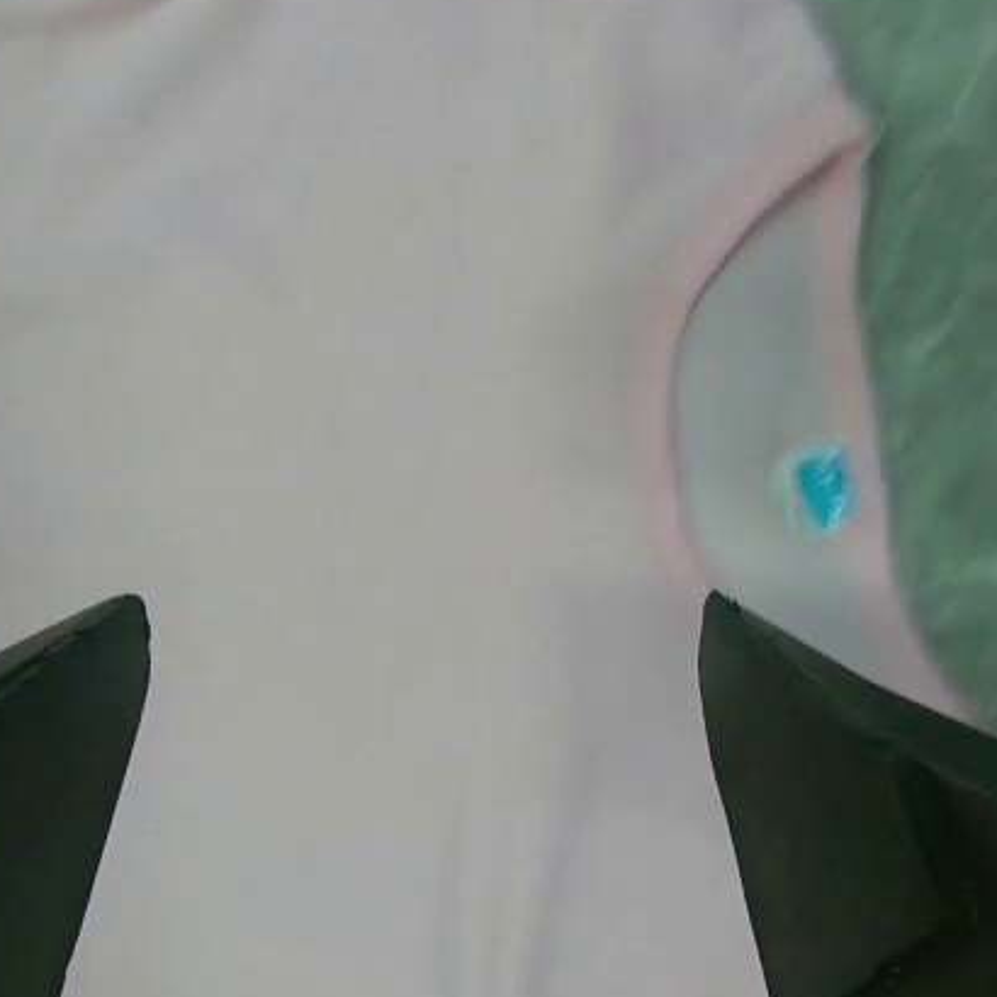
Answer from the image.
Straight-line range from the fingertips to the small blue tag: 17.5 cm.
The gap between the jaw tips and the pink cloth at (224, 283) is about 21.0 cm.
